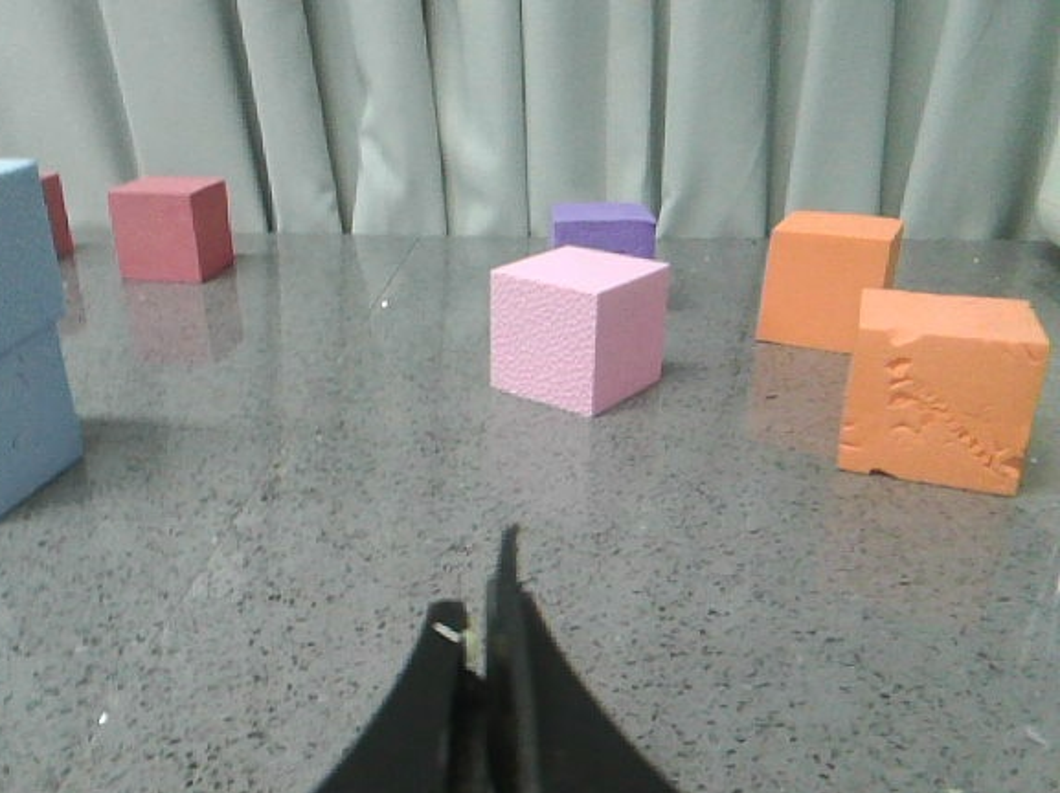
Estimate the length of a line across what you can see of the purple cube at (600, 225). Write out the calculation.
True size: about 5.9 cm
Opposite edges: (554, 220), (654, 232)
Size in pixels = sqrt((654 - 554)^2 + (232 - 220)^2) = 101 px
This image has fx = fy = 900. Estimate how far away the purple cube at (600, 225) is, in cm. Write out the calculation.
Depth = focal length * true size / size in pixels = 900 * 5.9 / 101 = 52.6 cm
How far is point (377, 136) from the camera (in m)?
0.730
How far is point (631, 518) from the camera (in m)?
0.329
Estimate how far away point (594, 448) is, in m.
0.382
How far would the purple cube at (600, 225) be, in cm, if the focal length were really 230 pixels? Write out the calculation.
Depth = focal length * true size / size in pixels = 230 * 5.9 / 101 = 13.4 cm
